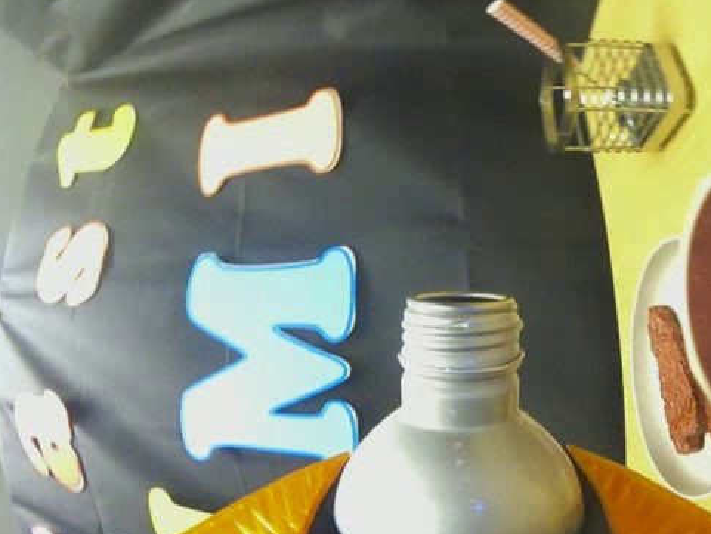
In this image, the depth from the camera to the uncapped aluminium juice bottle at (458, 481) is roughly 9.3 centimeters.
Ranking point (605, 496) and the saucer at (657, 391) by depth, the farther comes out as the saucer at (657, 391).
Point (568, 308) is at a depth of 56.0 centimeters.
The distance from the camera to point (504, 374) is 10.4 centimeters.
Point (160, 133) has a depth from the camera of 90.8 centimeters.
